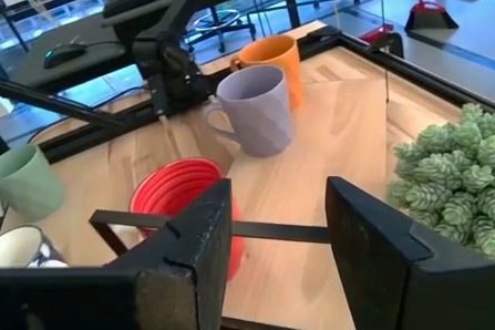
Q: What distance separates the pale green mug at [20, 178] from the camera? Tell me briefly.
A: The distance from the camera to the pale green mug at [20, 178] is 0.525 m.
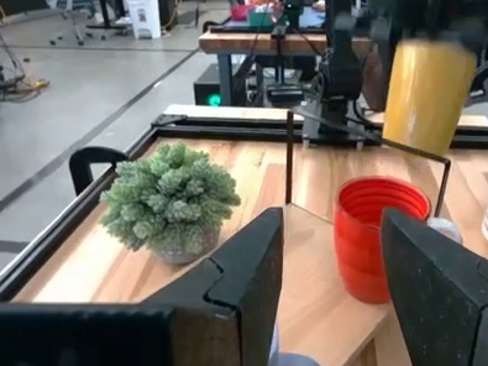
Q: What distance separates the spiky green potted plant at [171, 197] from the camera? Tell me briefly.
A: The distance from the camera to the spiky green potted plant at [171, 197] is 0.446 m.
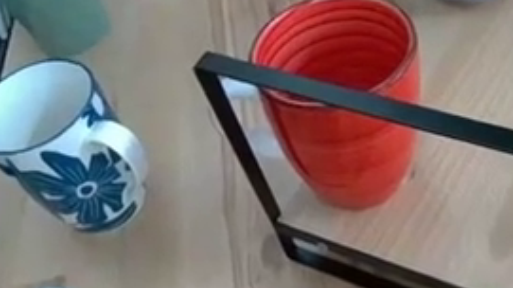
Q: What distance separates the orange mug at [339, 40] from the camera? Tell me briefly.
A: The distance from the camera to the orange mug at [339, 40] is 0.344 m.
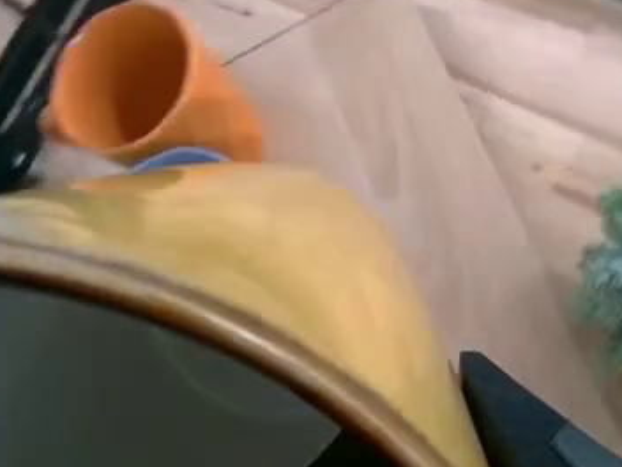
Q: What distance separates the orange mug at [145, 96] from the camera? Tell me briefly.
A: The distance from the camera to the orange mug at [145, 96] is 0.352 m.
